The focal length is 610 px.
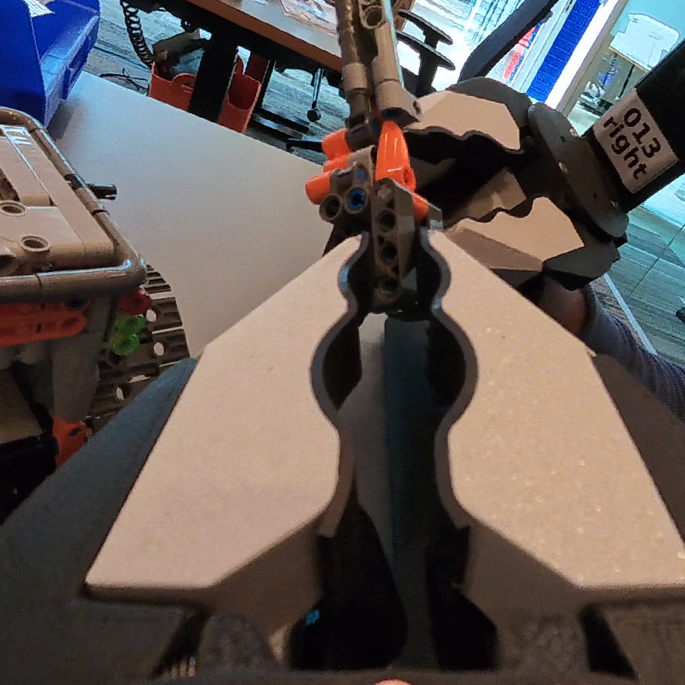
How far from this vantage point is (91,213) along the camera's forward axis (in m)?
0.188

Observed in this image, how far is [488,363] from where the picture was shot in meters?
0.092

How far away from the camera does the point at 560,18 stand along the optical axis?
4292mm

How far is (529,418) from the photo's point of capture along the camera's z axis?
82 millimetres

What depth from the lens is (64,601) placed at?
0.219 feet

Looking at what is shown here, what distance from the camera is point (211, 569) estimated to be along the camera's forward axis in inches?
2.67

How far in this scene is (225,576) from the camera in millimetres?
67

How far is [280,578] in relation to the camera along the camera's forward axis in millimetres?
71

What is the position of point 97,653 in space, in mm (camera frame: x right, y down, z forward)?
(-23, 29, 62)

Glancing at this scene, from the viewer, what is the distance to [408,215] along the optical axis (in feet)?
0.471
